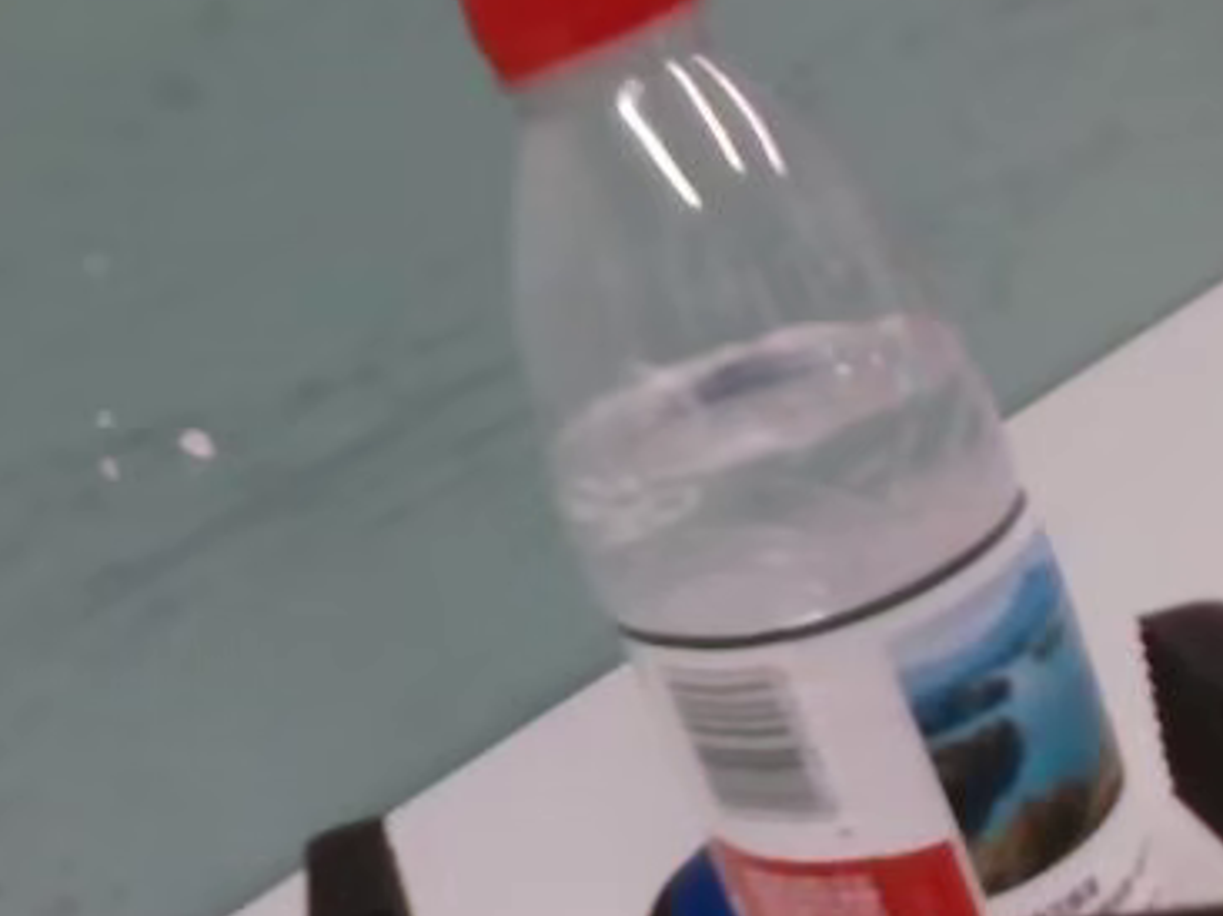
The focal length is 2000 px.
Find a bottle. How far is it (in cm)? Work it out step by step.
Position in the image: (800, 523)
Edge pixels: (562, 520), (966, 359)
Span in pixels = √((966 − 562)² + (520 − 359)²) = 435 px
True span ≈ 6.2 cm
Depth = focal length × true span ÷ span in pixels = 2000 × 6.2 ÷ 435 = 28.5 cm
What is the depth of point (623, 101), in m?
0.285
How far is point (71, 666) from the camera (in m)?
0.552
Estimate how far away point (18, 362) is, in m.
0.542
